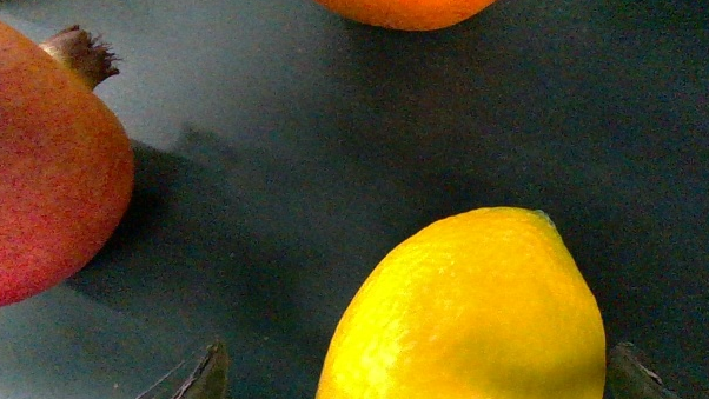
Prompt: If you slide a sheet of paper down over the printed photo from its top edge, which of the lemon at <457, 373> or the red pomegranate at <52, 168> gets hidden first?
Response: The red pomegranate.

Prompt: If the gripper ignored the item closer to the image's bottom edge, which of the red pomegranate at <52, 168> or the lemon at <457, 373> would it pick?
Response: The red pomegranate.

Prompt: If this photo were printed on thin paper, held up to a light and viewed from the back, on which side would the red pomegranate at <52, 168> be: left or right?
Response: Right.

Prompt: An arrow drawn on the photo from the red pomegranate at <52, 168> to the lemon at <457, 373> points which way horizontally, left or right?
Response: Right.

